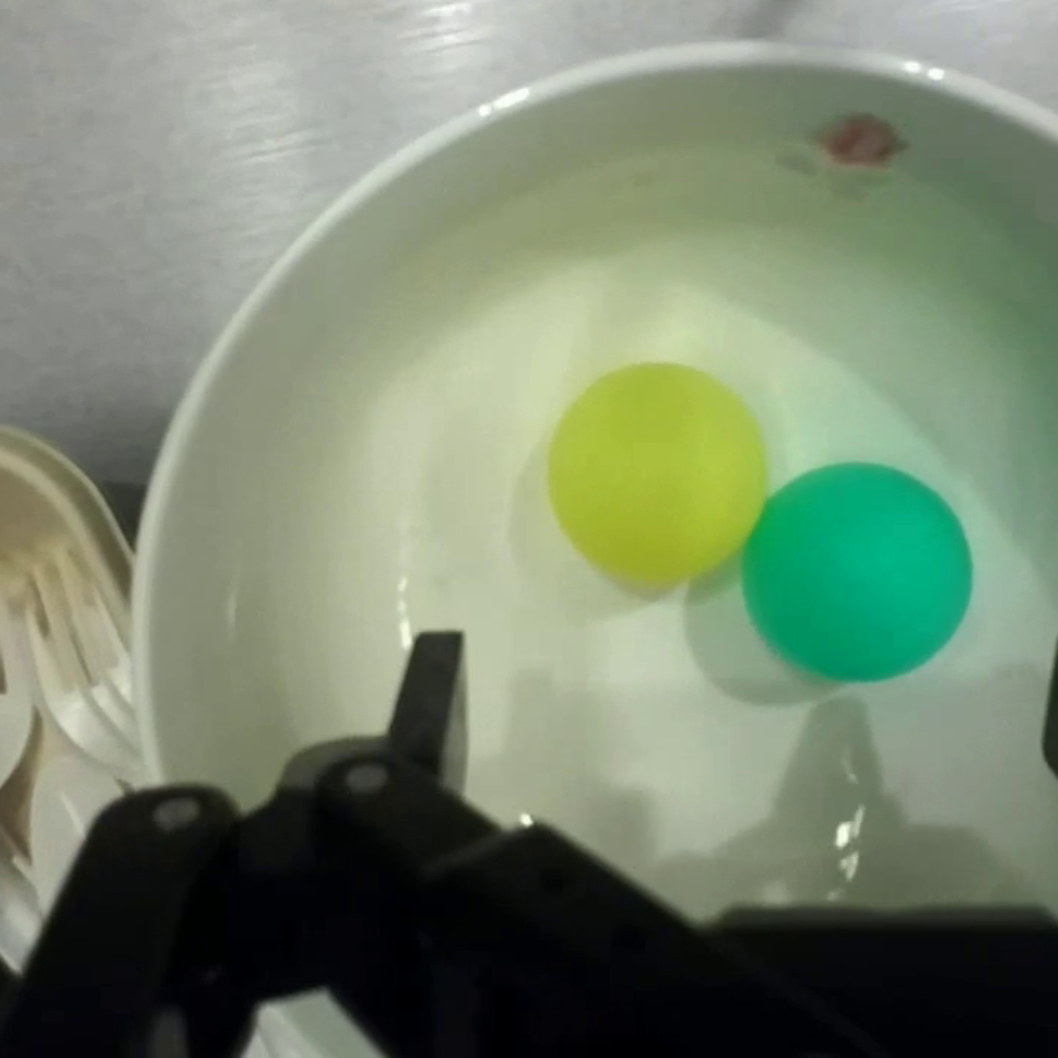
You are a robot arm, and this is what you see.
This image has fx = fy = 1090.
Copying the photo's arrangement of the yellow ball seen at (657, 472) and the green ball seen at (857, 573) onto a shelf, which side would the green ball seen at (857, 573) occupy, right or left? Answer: Right
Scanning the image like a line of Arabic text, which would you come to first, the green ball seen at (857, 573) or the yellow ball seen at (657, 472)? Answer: The green ball
